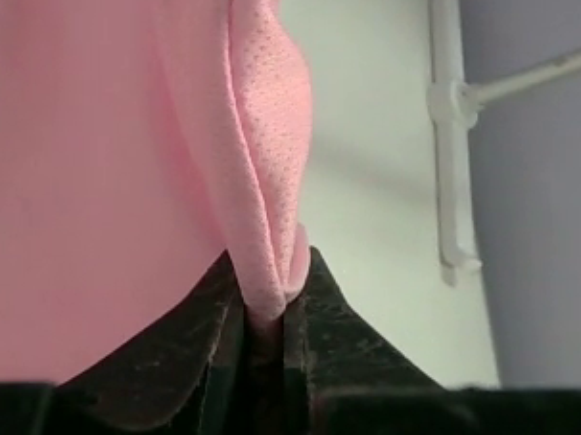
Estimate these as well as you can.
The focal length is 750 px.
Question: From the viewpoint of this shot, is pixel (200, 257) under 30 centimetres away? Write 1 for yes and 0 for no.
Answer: 1

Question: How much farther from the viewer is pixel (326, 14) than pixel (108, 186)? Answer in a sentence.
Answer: Seen from the camera, pixel (326, 14) lies further off than pixel (108, 186) by about 47 centimetres.

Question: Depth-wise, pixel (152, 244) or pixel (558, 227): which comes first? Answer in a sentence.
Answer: Looking at pixel (152, 244) and pixel (558, 227), what sits nearer the lens is pixel (152, 244).

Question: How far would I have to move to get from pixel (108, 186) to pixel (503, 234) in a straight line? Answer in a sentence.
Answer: The Euclidean distance from pixel (108, 186) to pixel (503, 234) measures 72 centimetres.

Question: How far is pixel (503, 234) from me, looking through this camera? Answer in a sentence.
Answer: Pixel (503, 234) sits 83 centimetres from the camera.

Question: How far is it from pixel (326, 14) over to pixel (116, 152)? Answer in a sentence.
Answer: Between pixel (326, 14) and pixel (116, 152), the distance is 51 centimetres.

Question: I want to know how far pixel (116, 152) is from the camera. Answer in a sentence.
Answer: From where the picture was taken, pixel (116, 152) is about 17 centimetres away.

